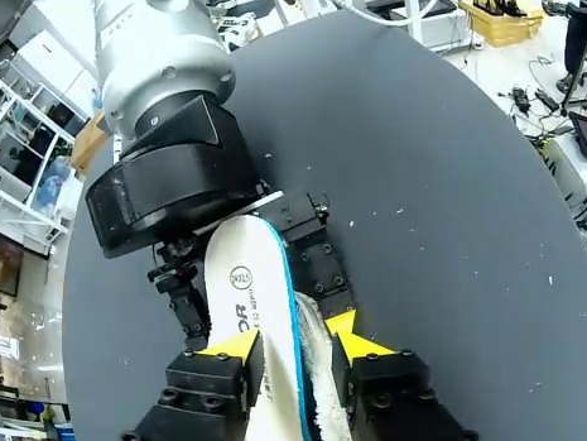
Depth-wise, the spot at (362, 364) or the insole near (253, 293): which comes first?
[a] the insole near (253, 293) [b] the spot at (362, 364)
b
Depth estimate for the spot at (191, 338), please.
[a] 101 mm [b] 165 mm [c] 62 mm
b
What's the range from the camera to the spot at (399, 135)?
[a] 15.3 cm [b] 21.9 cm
b
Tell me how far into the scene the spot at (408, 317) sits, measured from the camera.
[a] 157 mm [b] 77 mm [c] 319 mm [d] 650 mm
a
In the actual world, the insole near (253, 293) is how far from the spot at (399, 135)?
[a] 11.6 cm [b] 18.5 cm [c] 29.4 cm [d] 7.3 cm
b
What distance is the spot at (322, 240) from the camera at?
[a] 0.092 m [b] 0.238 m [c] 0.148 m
c
